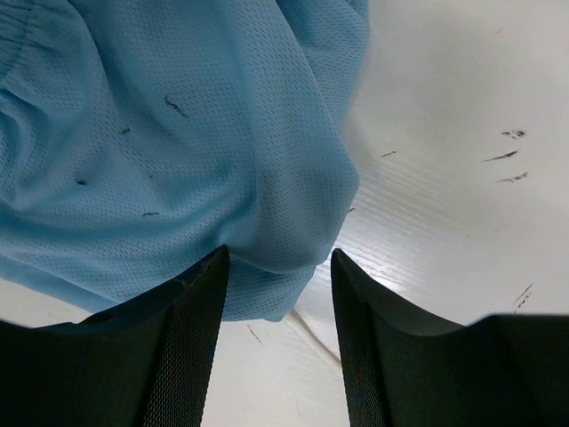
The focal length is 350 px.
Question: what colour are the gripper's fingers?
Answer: black

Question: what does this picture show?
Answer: a crumpled piece of light blue fabric lies on a white, scuffed surface, with two black gripper fingers close to it.

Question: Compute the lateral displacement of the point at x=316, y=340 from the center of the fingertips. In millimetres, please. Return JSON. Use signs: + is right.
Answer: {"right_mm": 21}

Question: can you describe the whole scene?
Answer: a bunched-up blue cloth with a fine textured weave covers much of the left and middle of the view, resting on a white surface with dark marks on it. two black gripper fingers reach in from the bottom, and a thin pale cord-like strip pokes out from under the cloth between them.

